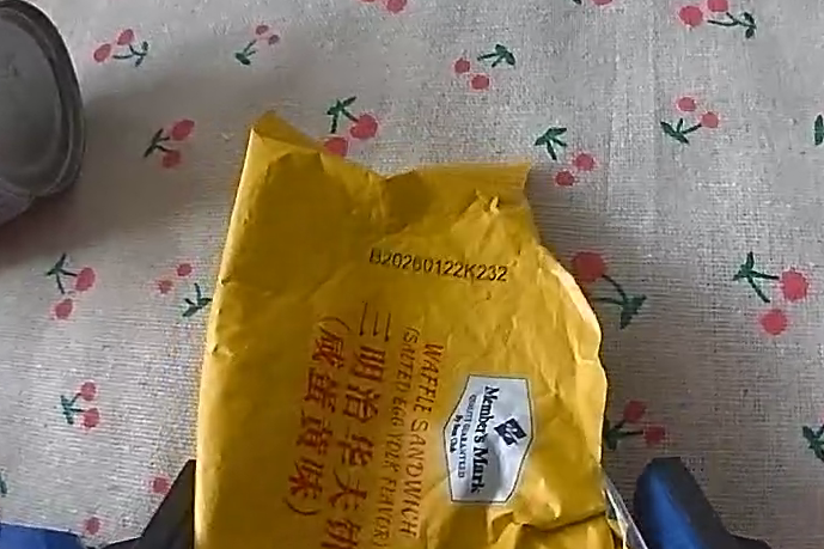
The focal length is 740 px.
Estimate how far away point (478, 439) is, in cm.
11.1
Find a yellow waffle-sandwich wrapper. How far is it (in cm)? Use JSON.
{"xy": [421, 459], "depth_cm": 10.8}
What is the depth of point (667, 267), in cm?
14.1
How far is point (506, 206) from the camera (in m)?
0.14
